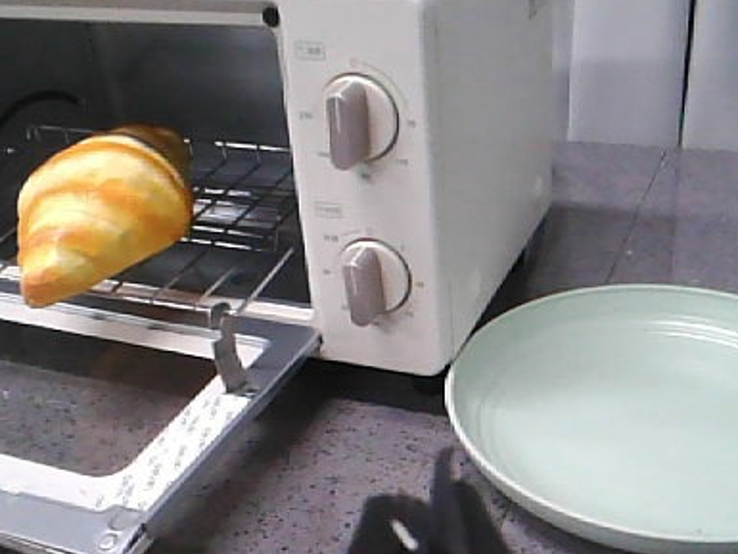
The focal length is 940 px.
range to the oven at 434,119 (mm): 387
depth gap the point at 507,505 vs the point at 123,543 (mm): 54
3D distance between the oven at 434,119 and the point at 60,230 (mm): 177
the pale green plate at 681,415 depth (from camera) (mm): 439
